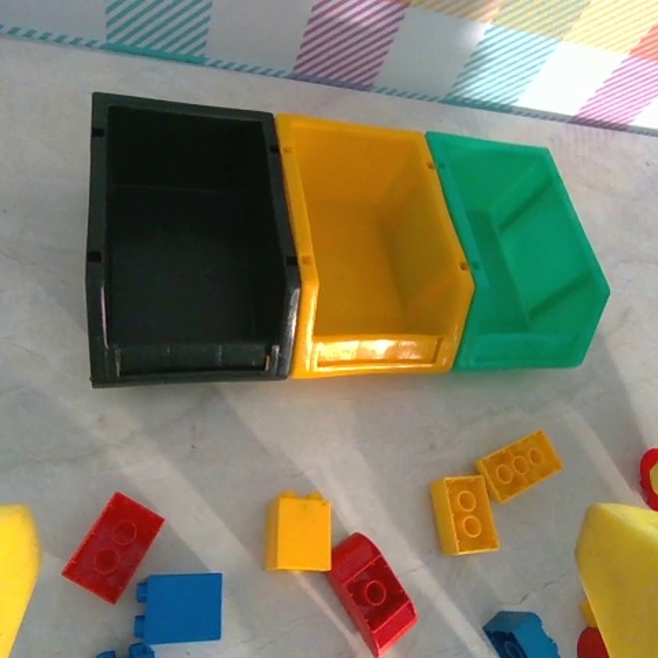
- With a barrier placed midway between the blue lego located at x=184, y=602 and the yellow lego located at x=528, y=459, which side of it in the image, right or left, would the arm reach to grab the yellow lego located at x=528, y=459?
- Right
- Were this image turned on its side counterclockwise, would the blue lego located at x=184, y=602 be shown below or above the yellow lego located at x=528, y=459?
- Below
